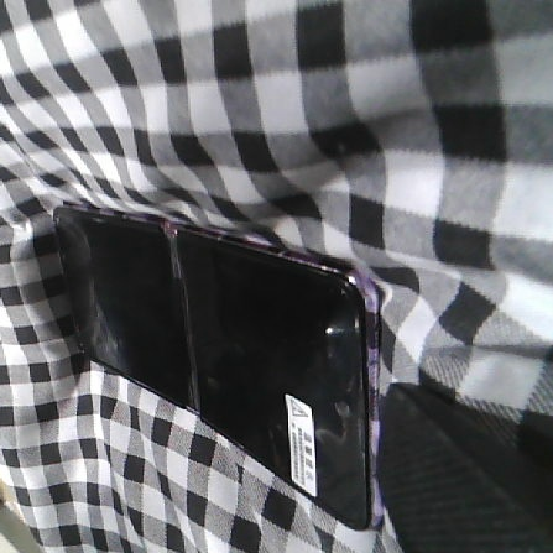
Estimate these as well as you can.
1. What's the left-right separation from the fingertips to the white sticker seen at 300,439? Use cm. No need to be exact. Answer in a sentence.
The off-center distance of the white sticker seen at 300,439 from the gripper centerline is 3cm to the right.
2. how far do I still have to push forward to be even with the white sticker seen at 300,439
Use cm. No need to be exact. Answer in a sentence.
Along where the gripper points, the separation between its tips and the white sticker seen at 300,439 is 3cm.
